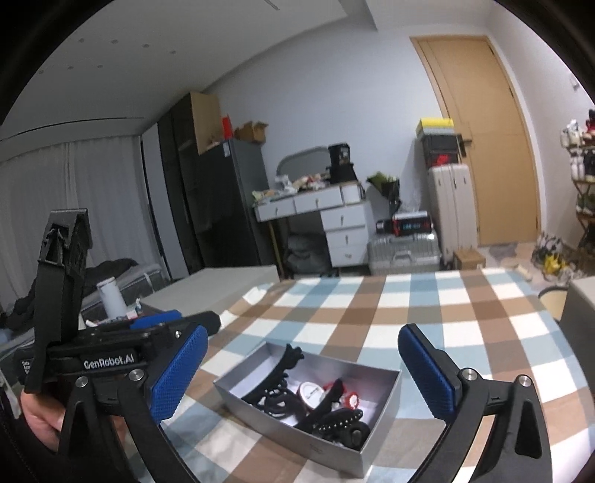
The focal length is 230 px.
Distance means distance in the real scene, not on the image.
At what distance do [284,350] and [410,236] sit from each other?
125.2 cm

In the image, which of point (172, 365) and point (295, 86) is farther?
point (295, 86)

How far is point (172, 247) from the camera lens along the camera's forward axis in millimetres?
2741

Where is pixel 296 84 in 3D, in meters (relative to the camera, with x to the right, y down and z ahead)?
(-0.077, -1.796, 1.860)

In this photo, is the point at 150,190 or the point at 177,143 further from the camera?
the point at 150,190

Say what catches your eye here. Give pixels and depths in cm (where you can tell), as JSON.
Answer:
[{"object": "door", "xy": [487, 141]}, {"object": "grey open box", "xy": [383, 375], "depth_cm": 19.7}]

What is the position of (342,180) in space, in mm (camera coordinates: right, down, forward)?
(291, -598, 1661)

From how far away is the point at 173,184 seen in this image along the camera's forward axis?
2.415 metres

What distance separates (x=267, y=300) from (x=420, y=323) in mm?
381

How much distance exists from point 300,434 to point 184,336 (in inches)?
5.11

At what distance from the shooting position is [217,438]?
19.5 cm

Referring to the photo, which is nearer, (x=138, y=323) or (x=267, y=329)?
(x=138, y=323)

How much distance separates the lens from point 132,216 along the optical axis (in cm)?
258.9

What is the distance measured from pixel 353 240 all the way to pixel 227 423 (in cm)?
159.9

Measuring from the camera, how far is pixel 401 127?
1.648 metres

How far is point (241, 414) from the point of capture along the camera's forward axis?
0.678ft

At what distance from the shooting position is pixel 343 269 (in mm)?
1864

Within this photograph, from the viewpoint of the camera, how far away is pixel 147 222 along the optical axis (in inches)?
106.77
